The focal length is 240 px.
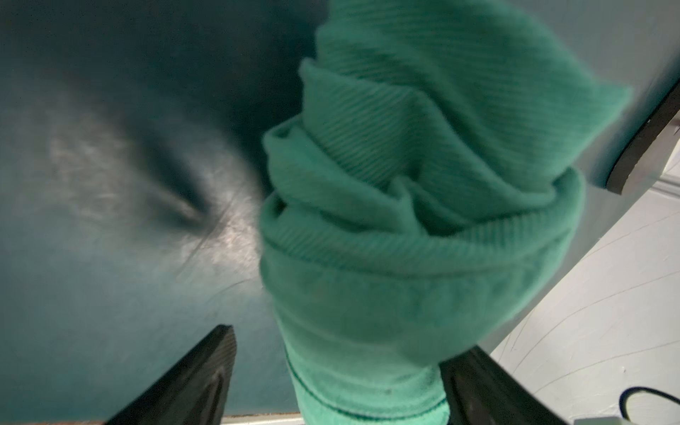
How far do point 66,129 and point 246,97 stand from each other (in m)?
0.056

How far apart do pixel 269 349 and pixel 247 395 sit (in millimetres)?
49

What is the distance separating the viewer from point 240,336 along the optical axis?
0.151 meters

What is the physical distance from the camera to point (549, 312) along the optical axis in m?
0.568

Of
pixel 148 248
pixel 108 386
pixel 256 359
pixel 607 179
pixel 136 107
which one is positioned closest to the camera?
pixel 136 107

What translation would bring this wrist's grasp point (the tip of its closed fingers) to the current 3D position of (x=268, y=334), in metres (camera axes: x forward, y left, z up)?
(0.067, 0.048, -0.030)

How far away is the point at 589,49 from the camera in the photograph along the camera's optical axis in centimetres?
17.5

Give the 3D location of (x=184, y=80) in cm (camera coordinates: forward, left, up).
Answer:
(8.2, 5.3, 4.1)

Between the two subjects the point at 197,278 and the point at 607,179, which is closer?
the point at 197,278

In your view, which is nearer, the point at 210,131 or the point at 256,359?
the point at 210,131

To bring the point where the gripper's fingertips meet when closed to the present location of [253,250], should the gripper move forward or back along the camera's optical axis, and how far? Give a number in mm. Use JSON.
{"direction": "forward", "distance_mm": 31}

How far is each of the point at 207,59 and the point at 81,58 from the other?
0.110 ft

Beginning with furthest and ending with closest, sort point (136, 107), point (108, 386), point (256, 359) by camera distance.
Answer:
1. point (256, 359)
2. point (108, 386)
3. point (136, 107)

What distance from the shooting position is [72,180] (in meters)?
0.081

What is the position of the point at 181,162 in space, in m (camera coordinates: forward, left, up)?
(0.093, 0.061, 0.017)

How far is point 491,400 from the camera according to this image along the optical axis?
6.2 centimetres

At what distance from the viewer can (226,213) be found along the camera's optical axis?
0.110 metres

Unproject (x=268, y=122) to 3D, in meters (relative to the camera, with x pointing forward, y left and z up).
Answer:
(0.100, 0.029, 0.034)

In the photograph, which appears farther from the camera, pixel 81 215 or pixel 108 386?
pixel 108 386

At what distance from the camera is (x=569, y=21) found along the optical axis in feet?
0.498

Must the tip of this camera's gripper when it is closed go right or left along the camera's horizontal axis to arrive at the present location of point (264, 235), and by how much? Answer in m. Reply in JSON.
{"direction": "left", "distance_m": 0.022}

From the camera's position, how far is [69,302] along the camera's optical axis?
0.323 feet

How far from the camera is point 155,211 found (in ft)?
0.318

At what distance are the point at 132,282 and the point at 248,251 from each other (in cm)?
4.9

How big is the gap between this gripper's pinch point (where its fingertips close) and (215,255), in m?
0.071

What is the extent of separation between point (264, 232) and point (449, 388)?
3.25 inches

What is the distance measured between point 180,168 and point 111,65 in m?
0.034
